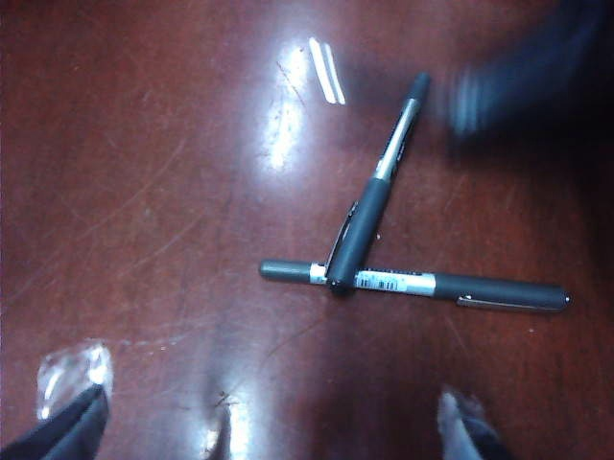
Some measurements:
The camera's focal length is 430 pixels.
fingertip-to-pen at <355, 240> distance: 4.2 in
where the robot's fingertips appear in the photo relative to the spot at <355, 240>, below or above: below
